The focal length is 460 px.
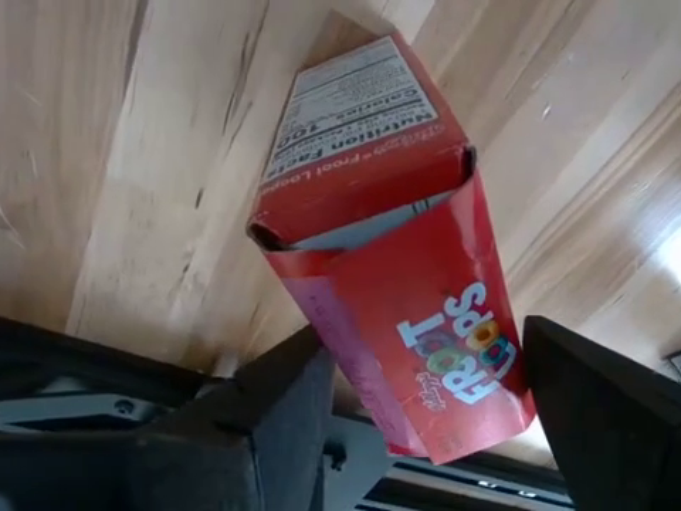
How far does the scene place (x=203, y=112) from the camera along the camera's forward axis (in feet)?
0.622

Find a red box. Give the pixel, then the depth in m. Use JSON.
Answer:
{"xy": [399, 297], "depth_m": 0.079}

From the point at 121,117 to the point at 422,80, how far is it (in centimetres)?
13.5

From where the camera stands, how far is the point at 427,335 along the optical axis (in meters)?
0.084

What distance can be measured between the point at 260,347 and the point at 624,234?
20.4cm

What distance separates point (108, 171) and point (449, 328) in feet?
0.576

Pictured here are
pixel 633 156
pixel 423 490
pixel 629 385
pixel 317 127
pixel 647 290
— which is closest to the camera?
pixel 629 385

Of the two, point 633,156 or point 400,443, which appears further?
point 633,156

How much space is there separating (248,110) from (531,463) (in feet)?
1.043

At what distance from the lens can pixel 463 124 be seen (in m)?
0.189

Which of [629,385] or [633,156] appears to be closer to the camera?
[629,385]

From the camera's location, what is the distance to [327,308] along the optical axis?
0.082m

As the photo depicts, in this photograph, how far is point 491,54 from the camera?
17.4cm

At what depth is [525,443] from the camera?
0.320 metres

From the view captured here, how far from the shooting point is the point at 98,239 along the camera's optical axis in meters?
0.224

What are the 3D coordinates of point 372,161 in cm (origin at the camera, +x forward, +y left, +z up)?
(7.8, -0.6, 1.6)

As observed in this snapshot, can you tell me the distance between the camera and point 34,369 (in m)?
0.240

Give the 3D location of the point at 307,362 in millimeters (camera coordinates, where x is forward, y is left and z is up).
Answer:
(82, 6, -19)
